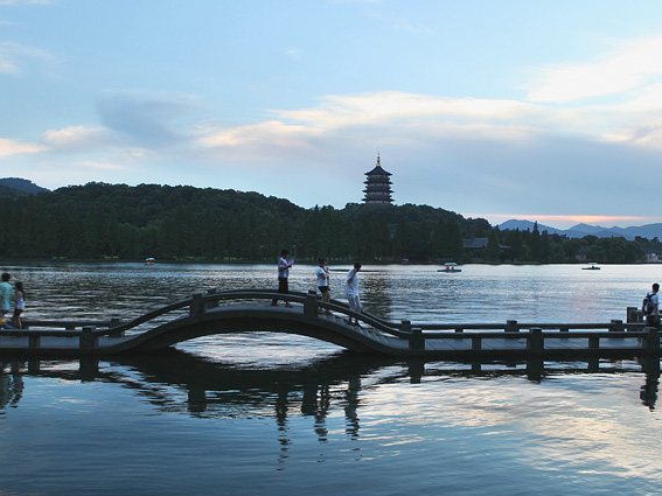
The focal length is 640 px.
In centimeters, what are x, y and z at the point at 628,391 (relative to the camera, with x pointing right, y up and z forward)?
(718, -347, 1491)

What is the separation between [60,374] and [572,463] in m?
13.4

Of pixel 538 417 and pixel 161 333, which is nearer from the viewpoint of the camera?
pixel 538 417

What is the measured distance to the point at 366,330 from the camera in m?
20.2

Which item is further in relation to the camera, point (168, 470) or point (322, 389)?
point (322, 389)

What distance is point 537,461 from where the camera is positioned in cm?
986

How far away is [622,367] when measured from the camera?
18.3 m

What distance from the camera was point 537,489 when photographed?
28.5ft

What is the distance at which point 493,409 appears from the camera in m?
13.4

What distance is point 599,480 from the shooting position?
8989 mm

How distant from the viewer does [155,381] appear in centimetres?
1675

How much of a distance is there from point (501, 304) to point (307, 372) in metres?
33.2

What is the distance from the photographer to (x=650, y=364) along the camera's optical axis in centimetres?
1844

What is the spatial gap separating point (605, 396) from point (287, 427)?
298 inches

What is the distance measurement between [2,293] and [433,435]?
15020 millimetres

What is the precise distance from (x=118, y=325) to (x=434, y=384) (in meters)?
11.1

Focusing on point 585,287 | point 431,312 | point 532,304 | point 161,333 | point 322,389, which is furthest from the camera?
point 585,287

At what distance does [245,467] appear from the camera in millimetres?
9715

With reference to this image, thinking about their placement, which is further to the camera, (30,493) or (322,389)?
(322,389)

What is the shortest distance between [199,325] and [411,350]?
640cm

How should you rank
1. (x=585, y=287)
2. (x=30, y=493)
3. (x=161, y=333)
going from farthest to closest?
(x=585, y=287)
(x=161, y=333)
(x=30, y=493)

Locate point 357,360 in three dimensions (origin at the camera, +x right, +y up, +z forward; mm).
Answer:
(848, -3470, 19756)

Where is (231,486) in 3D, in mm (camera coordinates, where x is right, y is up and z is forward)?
(-1349, -3276, 8962)
